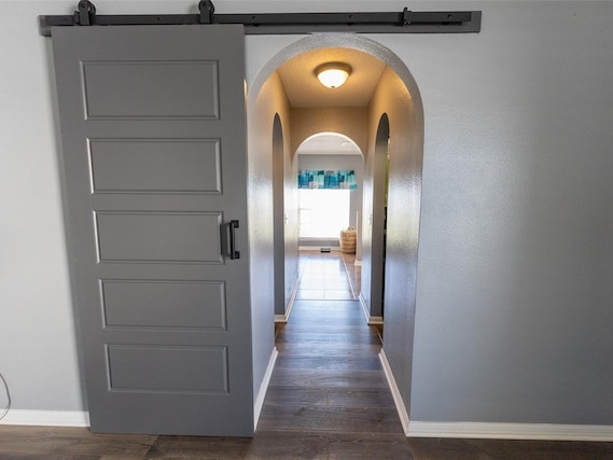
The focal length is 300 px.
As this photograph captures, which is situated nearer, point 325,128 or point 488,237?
point 488,237

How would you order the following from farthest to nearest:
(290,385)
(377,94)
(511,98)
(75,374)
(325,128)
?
1. (325,128)
2. (377,94)
3. (290,385)
4. (75,374)
5. (511,98)

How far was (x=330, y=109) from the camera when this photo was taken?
3374mm

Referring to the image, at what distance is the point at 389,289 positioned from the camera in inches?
90.7

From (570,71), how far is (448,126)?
63 centimetres

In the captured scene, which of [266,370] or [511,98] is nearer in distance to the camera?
[511,98]

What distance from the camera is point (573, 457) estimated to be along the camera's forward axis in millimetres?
1504

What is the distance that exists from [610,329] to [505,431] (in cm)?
79

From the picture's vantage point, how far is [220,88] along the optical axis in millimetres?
1440

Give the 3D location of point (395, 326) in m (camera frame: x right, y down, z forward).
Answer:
(0.62, 0.67, 2.03)

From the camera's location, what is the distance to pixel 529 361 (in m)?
1.58

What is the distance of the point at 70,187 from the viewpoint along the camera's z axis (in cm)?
154

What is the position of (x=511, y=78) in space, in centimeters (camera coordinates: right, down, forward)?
(100, -74, 140)

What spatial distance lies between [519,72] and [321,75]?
1.36m

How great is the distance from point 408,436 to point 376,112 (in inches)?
101

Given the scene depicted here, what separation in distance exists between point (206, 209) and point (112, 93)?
0.71 m

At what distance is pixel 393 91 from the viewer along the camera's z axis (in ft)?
6.87

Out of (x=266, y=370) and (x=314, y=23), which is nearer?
(x=314, y=23)

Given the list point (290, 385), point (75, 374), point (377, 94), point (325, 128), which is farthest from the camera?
point (325, 128)

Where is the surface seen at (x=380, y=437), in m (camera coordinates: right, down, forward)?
(0.42, 1.17, 1.65)

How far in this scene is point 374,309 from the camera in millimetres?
3131

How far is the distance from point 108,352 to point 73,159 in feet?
3.41

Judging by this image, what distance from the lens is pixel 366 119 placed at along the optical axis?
3.38 m
